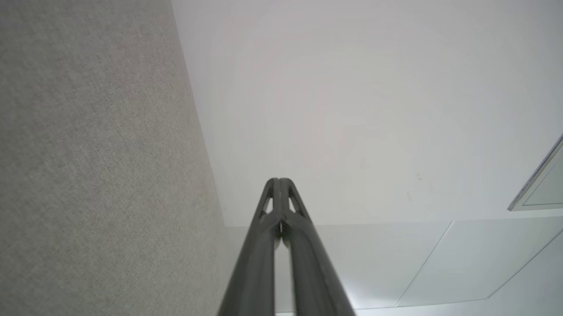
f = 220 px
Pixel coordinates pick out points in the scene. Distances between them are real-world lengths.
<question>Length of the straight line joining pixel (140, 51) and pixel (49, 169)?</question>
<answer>150 millimetres</answer>
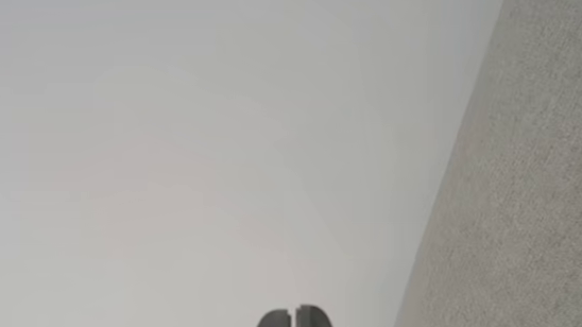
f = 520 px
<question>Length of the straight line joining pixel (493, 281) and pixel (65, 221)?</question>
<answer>400 millimetres</answer>
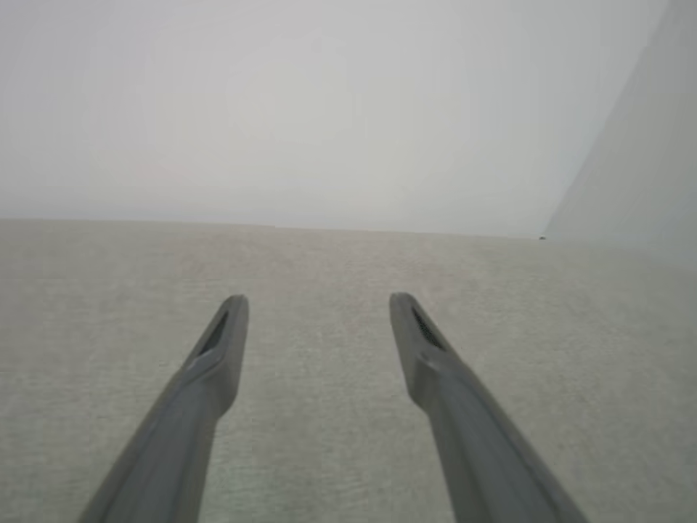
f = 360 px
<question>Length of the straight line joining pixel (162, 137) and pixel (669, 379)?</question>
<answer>547 millimetres</answer>
